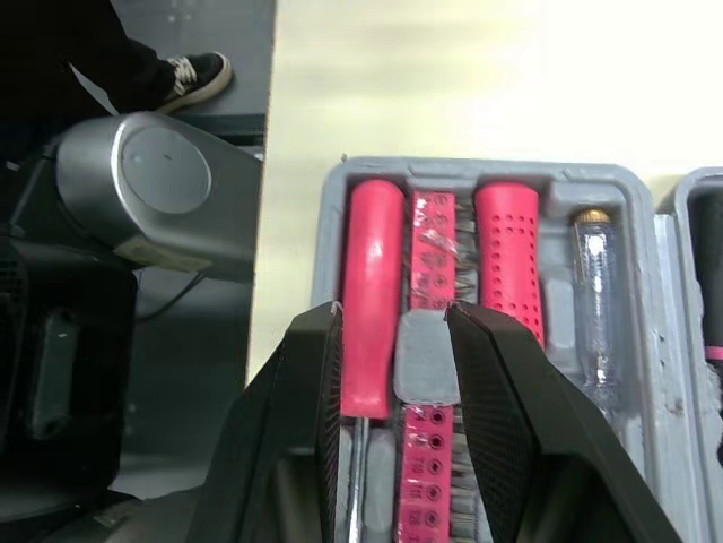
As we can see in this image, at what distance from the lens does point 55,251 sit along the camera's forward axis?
22.1 centimetres

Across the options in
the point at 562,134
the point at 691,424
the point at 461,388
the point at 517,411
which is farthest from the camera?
the point at 562,134

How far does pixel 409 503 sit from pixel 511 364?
0.094m

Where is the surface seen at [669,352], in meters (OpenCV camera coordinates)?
(0.101, 0.026, 0.144)

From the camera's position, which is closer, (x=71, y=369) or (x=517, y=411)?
(x=517, y=411)

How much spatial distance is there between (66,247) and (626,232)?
26.5cm

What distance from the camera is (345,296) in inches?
6.34

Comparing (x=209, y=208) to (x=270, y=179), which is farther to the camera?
(x=209, y=208)

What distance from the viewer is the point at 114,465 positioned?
249 millimetres

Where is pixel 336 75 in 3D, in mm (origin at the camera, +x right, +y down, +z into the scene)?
(-12, -93, 205)

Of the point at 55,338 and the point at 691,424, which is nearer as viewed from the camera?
the point at 691,424

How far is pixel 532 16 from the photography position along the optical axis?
0.669 feet

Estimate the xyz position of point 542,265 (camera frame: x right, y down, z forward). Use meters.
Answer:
(0.068, -0.003, 0.166)

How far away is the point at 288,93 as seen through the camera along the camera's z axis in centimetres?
20.5

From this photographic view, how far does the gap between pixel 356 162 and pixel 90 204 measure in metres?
0.169

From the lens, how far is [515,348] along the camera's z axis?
0.234 ft

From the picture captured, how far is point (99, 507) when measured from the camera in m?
0.240

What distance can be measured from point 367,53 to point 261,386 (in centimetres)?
18.5

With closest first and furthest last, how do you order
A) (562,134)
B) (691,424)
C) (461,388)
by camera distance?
(461,388)
(691,424)
(562,134)

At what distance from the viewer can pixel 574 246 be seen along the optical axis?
16.6 cm

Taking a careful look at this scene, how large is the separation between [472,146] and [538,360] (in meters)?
0.140

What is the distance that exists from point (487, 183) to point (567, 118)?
0.057 m

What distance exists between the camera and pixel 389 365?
0.153 meters
